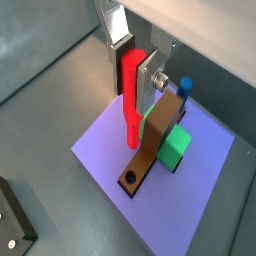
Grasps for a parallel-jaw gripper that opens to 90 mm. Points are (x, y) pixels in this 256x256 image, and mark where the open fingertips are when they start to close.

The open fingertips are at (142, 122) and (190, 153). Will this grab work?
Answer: Yes

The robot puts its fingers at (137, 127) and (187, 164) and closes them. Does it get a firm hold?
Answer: Yes

